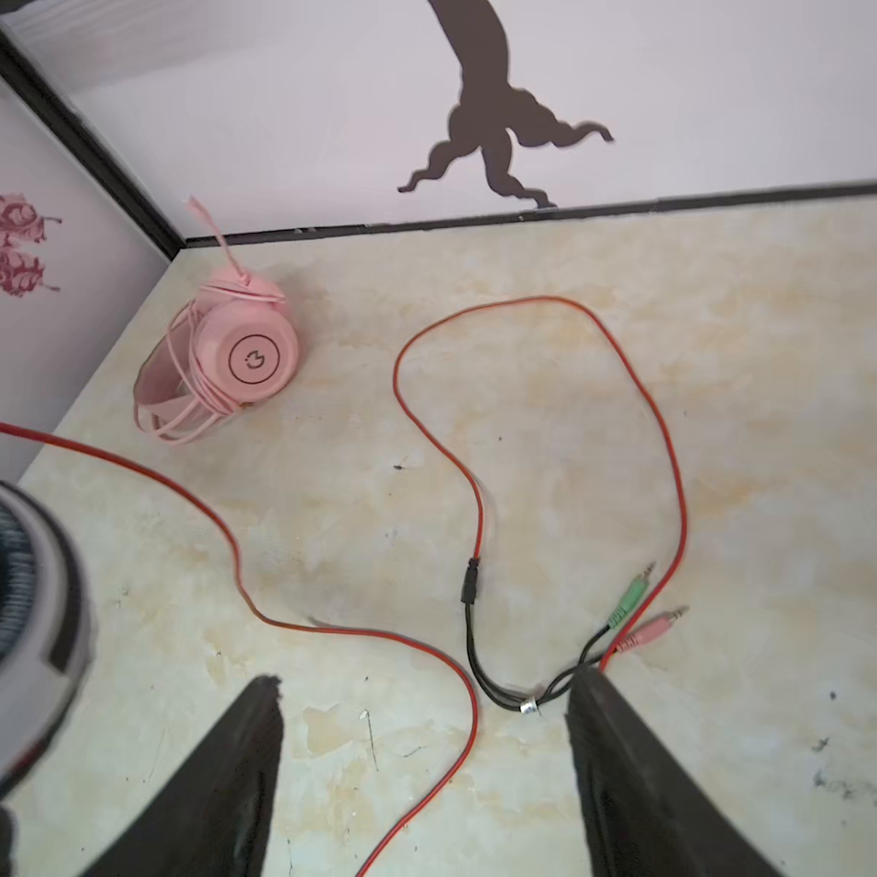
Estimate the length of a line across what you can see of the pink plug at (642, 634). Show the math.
Physical size ≈ 4.8 cm
Edge pixels: (615, 649), (684, 613)
Size in the image = √((684 - 615)² + (649 - 613)²) = 78 px
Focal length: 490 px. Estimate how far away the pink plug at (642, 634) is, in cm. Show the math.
Distance from the camera = focal length × physical size / size in the image = 490 × 4.8 / 78 = 30.2 cm
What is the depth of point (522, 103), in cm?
49.6
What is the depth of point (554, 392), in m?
0.419
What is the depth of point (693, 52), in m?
0.417
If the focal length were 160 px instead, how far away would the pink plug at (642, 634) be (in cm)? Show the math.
Distance from the camera = focal length × physical size / size in the image = 160 × 4.8 / 78 = 9.8 cm
